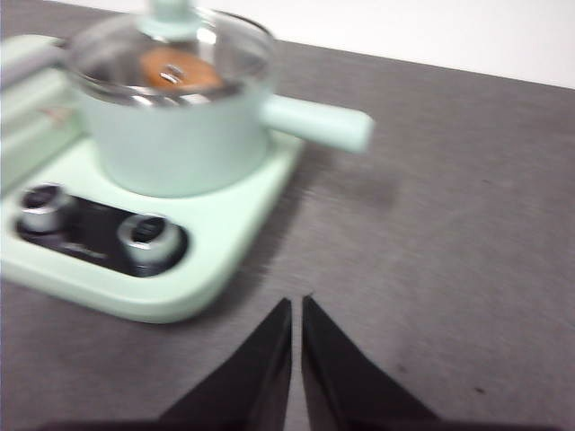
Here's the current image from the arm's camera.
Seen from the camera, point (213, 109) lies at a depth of 277mm.
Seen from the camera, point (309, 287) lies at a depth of 330mm.
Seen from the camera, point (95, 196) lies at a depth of 317mm.
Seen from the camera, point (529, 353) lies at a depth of 297mm.
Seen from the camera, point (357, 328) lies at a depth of 305mm.
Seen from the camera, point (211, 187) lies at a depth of 322mm.
